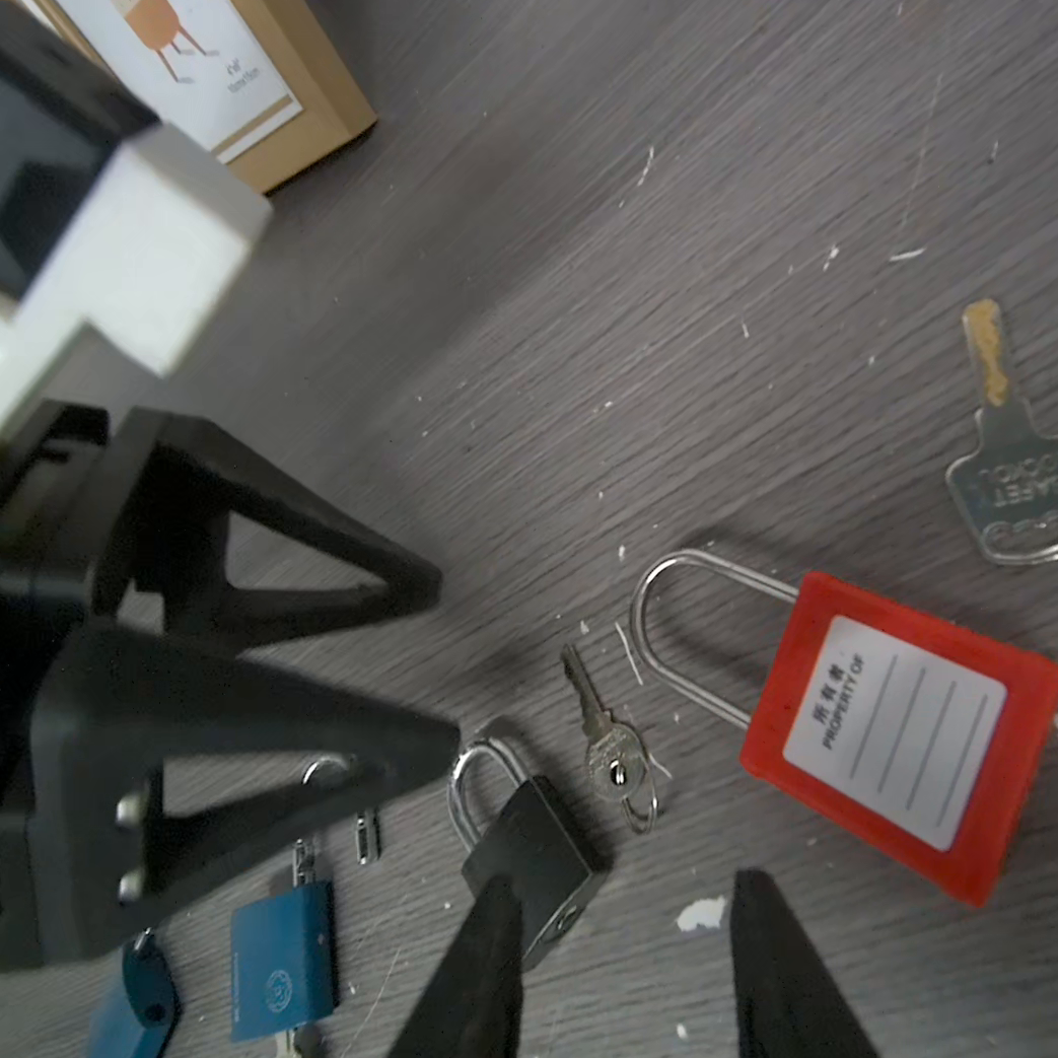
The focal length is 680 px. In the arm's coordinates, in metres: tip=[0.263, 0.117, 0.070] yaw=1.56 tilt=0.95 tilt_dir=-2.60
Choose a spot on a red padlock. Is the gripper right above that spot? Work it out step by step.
Red padlock: pixel (903, 732)
Going straight down, the gripper lands at: (622, 907)
Gap right in the picture: about 0.029 m
Gap up in the picture: about 0.021 m
Picture right, in the arm's axes = (cos(yaw), sin(yaw)) = (cos(1.56), sin(1.56)) = (0.011, 1.000)
Picture up, in the arm's axes = (-sin(yaw), cos(yaw)) = (-1.000, 0.011)
Move = gap right * picture right + gap up * picture up = 0.029 * (0.011, 1.000) + 0.021 * (-1.000, 0.011) = (-0.021, 0.029) m
Target = tip + move = (0.263, 0.117) + (-0.021, 0.029) = (0.242, 0.146) m
Distance to move = sqrt((-0.021)^2 + 0.029^2) = 0.036 m
Lined up (within 0.02 m)? 0.036 >= 0.02, so no
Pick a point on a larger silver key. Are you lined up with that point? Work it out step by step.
Larger silver key: pixel (1019, 471)
Going straight down, the gripper lands at: (622, 907)
Gap right in the picture: about 0.051 m
Gap up in the picture: about 0.067 m
Picture right, in the arm's axes = (cos(yaw), sin(yaw)) = (cos(1.56), sin(1.56)) = (0.011, 1.000)
Picture up, in the arm's axes = (-sin(yaw), cos(yaw)) = (-1.000, 0.011)
Move = gap right * picture right + gap up * picture up = 0.051 * (0.011, 1.000) + 0.067 * (-1.000, 0.011) = (-0.066, 0.052) m
Target = tip + move = (0.263, 0.117) + (-0.066, 0.052) = (0.197, 0.169) m
Distance to move = sqrt((-0.066)^2 + 0.052^2) = 0.084 m
Lined up (within 0.02 m)? 0.084 >= 0.02, so no
